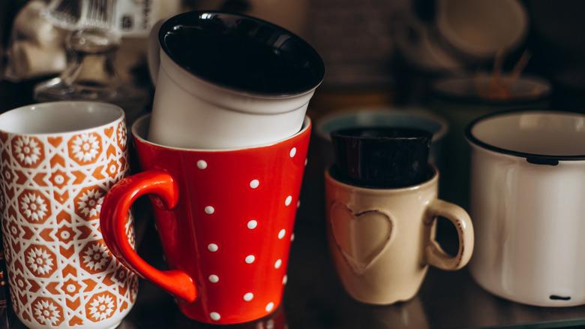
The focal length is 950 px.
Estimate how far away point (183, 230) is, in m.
0.547
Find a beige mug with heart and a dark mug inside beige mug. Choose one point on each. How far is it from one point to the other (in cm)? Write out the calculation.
Beige mug with heart: at (391, 237), depth ≈ 57.1 cm
Dark mug inside beige mug: at (382, 156), depth ≈ 55.6 cm
Gap across the image ≈ 4.9 cm
Depth gap = 57.1 − 55.6 = 1.5 cm
Distance = √(gap across the image² + depth gap²) = √(4.9² + 1.5²) = 5.1 cm
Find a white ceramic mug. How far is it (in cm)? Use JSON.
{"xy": [219, 98], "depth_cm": 50.4}
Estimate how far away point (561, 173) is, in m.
0.554
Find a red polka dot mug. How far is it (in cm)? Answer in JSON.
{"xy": [214, 223], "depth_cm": 53.8}
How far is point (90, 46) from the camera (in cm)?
63.1
